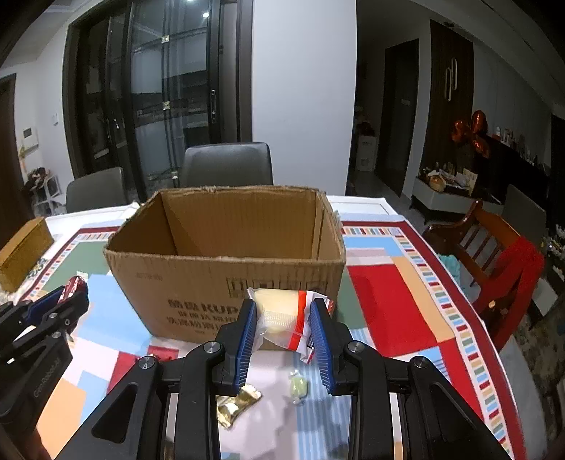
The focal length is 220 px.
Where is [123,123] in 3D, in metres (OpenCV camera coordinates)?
(-1.179, -0.812, 1.215)

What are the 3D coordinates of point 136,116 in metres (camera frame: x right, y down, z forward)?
(-1.018, -0.816, 1.182)

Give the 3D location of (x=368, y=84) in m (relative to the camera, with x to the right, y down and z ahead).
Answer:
(1.383, -2.392, 2.879)

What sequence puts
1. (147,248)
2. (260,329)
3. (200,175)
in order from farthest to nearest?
(200,175)
(147,248)
(260,329)

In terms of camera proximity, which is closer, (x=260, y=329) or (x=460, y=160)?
(x=260, y=329)

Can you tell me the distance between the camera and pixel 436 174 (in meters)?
1.792

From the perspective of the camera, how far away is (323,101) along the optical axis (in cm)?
111.8

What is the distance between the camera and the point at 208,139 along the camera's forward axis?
133.6cm

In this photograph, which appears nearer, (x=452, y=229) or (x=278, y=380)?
(x=278, y=380)

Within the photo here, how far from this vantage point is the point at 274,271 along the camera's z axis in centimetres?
16.6

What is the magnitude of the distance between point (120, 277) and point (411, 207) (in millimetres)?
2697

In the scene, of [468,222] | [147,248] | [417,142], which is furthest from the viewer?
[417,142]

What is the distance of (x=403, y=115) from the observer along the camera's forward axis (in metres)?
2.299

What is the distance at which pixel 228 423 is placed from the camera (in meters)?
0.159

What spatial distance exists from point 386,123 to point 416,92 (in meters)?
0.885

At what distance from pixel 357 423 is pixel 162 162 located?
170.5 centimetres

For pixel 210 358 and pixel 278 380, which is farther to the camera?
pixel 278 380

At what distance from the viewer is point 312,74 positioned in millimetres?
1029

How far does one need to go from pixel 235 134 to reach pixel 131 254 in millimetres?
1301

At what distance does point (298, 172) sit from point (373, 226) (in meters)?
0.918

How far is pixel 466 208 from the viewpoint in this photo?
5.944 ft

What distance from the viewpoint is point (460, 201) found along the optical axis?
1.776m

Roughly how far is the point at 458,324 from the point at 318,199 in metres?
0.299
